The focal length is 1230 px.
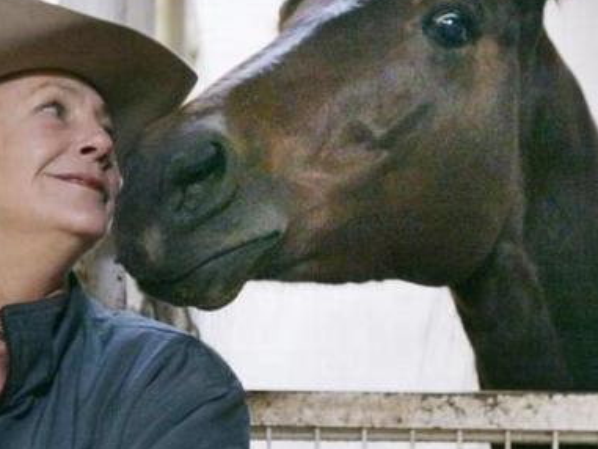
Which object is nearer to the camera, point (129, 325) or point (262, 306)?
point (129, 325)

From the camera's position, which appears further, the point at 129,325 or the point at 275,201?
the point at 275,201

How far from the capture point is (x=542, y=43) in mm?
2189

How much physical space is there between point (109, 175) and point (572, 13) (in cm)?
476

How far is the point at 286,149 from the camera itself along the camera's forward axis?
6.18 feet

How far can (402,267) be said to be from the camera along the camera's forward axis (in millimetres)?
2055

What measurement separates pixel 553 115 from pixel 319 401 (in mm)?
832

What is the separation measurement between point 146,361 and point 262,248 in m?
0.54

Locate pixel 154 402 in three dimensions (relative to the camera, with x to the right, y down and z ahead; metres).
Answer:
(-0.15, 0.18, 1.25)

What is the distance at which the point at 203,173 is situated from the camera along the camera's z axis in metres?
1.76

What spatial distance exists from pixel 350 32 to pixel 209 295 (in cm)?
53

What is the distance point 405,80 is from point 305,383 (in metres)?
3.16

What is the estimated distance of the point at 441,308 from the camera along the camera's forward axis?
17.8ft

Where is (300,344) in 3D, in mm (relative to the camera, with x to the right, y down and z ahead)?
(6, 507, 5163)

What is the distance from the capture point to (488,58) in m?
2.09

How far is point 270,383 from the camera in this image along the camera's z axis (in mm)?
4831

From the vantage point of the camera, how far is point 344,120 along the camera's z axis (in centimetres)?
195

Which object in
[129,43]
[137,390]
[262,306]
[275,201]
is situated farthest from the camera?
[262,306]

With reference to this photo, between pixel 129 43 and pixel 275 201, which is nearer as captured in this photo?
pixel 129 43

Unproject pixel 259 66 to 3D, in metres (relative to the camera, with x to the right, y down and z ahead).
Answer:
(-0.06, -0.25, 1.94)

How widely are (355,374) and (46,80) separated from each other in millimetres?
3817

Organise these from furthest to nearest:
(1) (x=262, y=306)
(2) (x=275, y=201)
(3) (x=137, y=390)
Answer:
(1) (x=262, y=306) > (2) (x=275, y=201) > (3) (x=137, y=390)

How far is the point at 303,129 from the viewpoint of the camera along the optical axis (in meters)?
1.91
